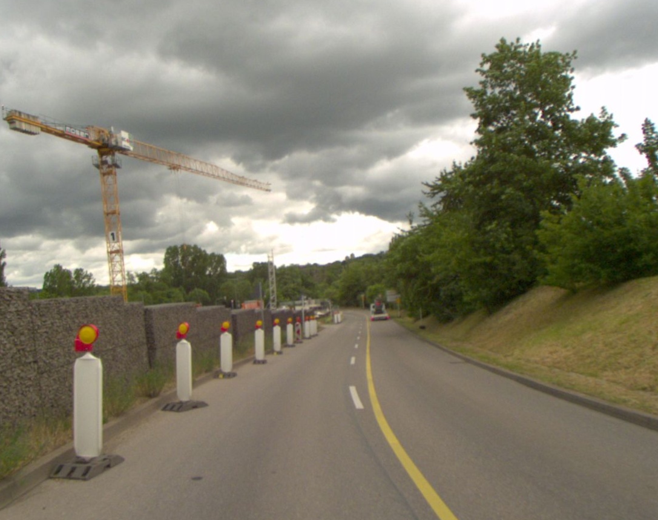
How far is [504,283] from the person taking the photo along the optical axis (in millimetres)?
27623

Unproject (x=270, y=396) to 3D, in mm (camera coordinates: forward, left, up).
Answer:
(11465, 1289, -2930)

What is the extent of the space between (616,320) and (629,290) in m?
3.03

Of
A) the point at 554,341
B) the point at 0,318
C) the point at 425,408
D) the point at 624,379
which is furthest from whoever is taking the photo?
the point at 554,341

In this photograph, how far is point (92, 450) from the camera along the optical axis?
5.32 m

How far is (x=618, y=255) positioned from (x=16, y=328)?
1830 cm

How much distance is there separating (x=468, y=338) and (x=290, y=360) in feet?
35.4

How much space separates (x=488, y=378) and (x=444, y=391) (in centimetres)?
280

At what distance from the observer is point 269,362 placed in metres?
20.2

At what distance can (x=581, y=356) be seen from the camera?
1467cm

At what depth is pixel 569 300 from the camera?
2240cm

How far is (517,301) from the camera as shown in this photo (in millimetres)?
27365

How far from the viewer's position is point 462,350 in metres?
23.1

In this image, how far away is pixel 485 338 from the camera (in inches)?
996

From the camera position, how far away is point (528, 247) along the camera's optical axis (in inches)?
1073

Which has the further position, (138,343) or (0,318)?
(138,343)

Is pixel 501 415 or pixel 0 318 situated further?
pixel 501 415

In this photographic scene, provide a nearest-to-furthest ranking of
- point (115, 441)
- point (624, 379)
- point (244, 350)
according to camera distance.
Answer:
1. point (115, 441)
2. point (624, 379)
3. point (244, 350)

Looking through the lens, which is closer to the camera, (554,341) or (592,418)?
(592,418)

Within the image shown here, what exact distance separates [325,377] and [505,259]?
15.3m

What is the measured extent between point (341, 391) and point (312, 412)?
2.67 m

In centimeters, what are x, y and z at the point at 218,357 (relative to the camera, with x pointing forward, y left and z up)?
(1715, 363, -316)

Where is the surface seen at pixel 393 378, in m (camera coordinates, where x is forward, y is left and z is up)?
(14.59, -1.61, -3.19)
